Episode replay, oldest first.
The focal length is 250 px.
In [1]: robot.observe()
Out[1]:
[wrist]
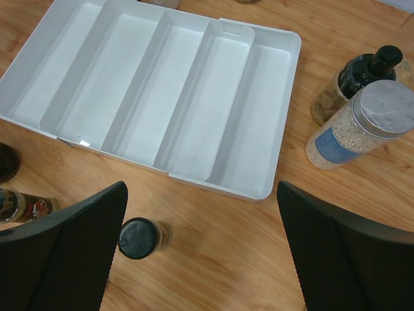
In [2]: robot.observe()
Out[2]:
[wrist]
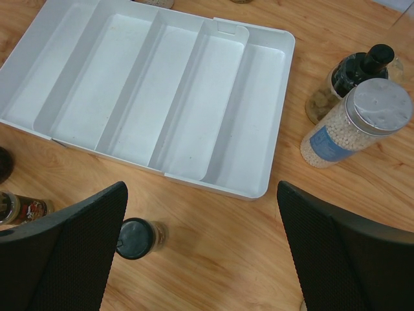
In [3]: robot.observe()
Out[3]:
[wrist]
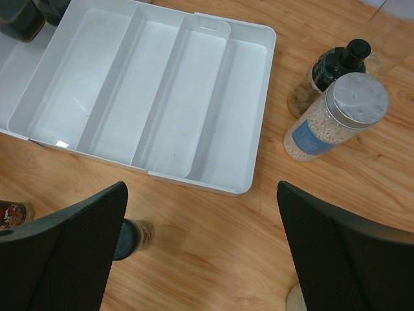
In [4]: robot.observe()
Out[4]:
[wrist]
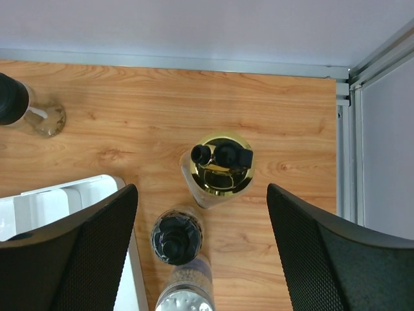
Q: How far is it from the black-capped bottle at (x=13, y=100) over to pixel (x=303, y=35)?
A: 39.2 cm
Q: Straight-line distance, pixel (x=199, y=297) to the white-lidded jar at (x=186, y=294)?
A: 1.3 cm
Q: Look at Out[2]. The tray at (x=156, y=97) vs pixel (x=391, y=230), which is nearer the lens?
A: Pixel (x=391, y=230)
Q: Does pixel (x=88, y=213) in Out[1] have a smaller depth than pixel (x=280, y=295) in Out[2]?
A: Yes
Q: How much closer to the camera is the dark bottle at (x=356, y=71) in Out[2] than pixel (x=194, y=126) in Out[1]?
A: 10.4 cm
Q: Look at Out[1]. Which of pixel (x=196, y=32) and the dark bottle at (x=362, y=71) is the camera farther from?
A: Pixel (x=196, y=32)
